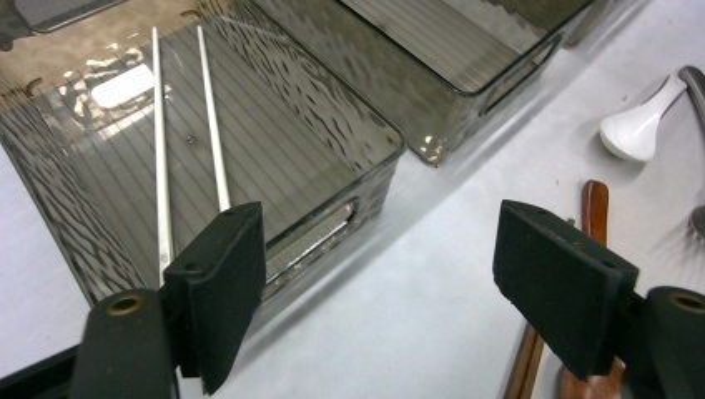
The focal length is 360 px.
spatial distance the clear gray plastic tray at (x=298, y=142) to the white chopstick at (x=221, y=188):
0.06 meters
